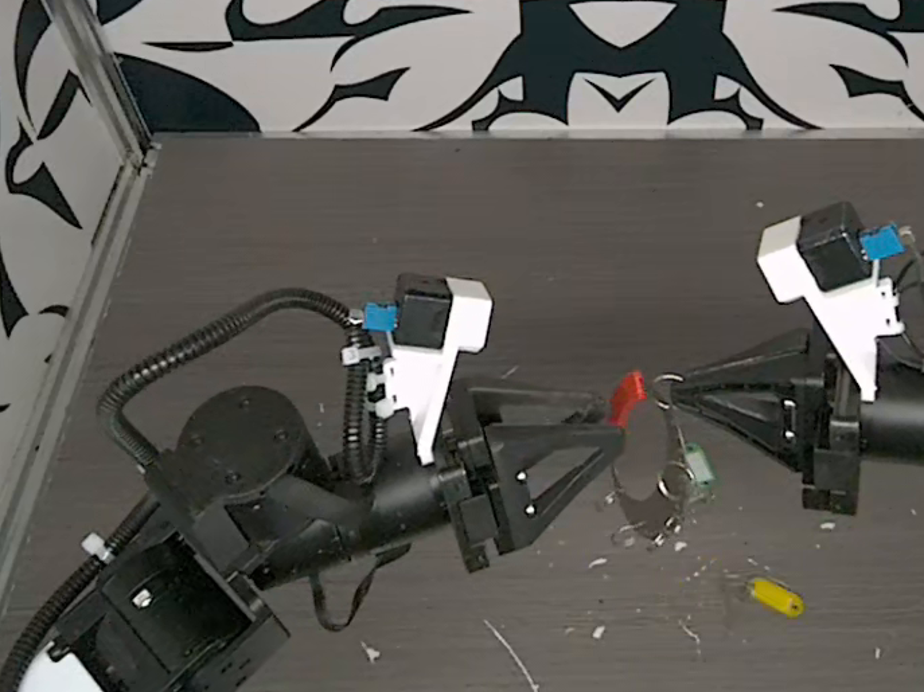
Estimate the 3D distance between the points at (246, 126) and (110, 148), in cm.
16.4
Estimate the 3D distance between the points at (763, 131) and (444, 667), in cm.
74.6
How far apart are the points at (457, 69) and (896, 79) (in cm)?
52.8
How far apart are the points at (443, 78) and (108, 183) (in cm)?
44.0
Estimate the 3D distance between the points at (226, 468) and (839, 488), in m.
0.289
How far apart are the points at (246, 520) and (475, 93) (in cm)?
82.2
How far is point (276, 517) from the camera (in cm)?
47.1
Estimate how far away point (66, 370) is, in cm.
108.9
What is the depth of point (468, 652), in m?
0.851
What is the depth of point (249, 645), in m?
0.491
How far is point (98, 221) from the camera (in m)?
1.217
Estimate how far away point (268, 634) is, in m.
0.502
